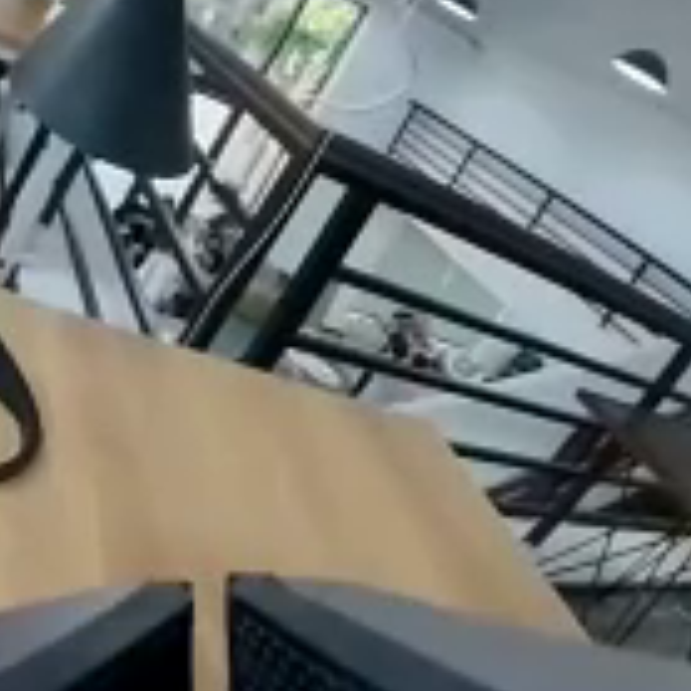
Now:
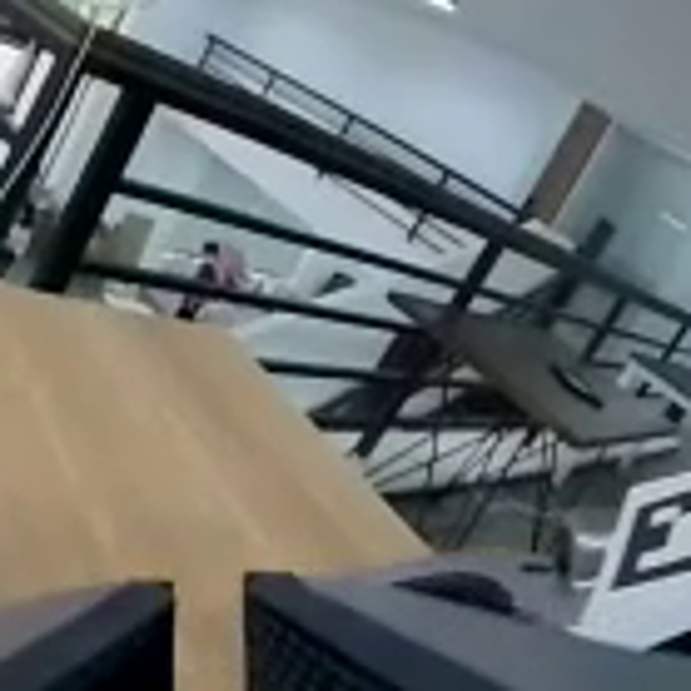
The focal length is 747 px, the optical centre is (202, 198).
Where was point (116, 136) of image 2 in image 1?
[338, 229]
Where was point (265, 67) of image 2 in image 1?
[467, 136]
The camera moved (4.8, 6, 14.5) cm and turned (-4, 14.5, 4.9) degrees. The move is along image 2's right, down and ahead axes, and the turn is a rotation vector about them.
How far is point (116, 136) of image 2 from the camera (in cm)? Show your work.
Match in image 1: (338, 229)
Lens distortion: small
With the camera's turn undone = (338, 229) rotated by (4, -14.5, -4.9) degrees = (147, 173)
Parallax in y = 173 - 136 = 37 px
Pixels from centre = 173 - 198 = -25 px
Depth = (focal length * move down - pixels from centre * move ahead) / parallax = (747 * 6 - (-25) * 14.5) / 37 = (4482 - (-362.5)) / 37 = 4844.5 / 37 = 130.9 cm
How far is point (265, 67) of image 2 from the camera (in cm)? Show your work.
Match in image 1: (467, 136)
Lens distortion: too large to triangulate
Estimated depth: about 669.3 cm
